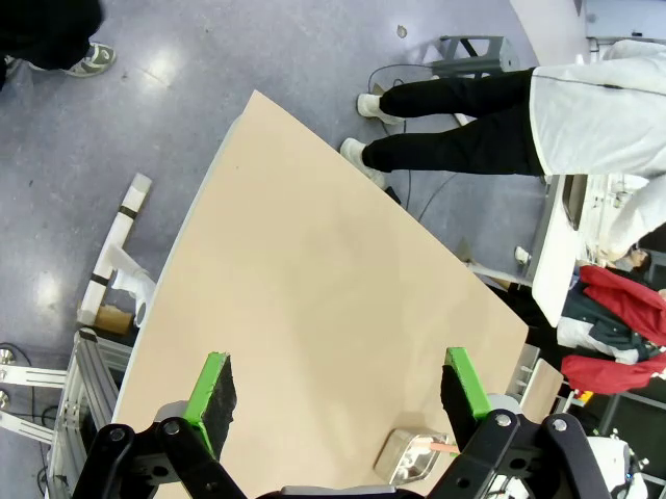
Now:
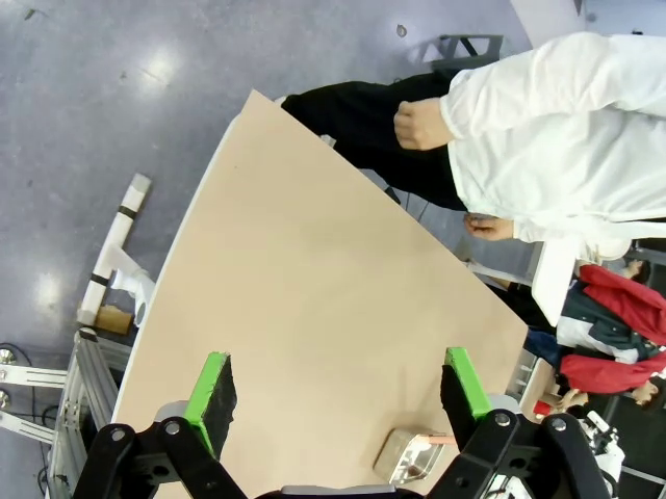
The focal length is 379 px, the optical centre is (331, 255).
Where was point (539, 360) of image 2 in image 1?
[539, 360]
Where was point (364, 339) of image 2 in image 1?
[365, 339]
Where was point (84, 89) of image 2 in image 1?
[85, 90]
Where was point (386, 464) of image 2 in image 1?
[386, 464]
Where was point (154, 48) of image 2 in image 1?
[155, 48]
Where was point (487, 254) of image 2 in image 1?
[487, 254]
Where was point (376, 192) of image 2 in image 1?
[376, 193]
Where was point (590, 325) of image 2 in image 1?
[590, 326]
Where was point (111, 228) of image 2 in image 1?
[112, 228]
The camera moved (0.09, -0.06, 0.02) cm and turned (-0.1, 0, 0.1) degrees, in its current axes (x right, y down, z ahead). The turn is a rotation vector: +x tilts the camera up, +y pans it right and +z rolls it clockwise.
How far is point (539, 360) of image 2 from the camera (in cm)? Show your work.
Match in image 1: (539, 360)
Lens distortion: too large to triangulate
Depth by eye ≈ 176.3 cm
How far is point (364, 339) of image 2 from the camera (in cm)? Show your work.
Match in image 1: (365, 339)
Lens distortion: small
Corrected for the turn = (365, 339) rotated by (0.1, 0, -0.1) degrees = (365, 338)
Shift in x = 365 - 364 = 1 px, too small to triangulate
Depth by eye ≈ 58.0 cm
